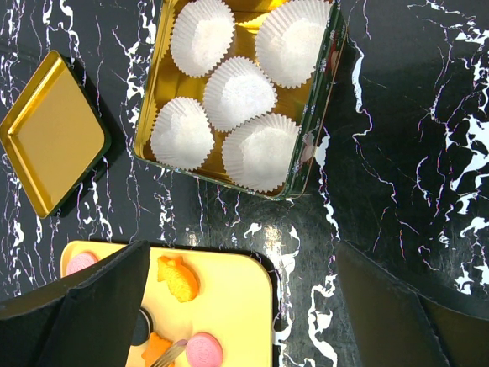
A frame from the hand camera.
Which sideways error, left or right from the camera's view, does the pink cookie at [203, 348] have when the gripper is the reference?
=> Left
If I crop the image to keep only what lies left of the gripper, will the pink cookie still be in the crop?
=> Yes
